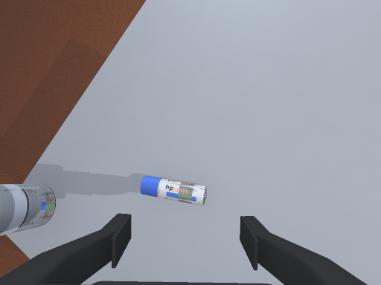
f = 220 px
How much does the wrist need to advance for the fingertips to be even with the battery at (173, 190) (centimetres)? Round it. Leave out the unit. 9
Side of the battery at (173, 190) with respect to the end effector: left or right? left
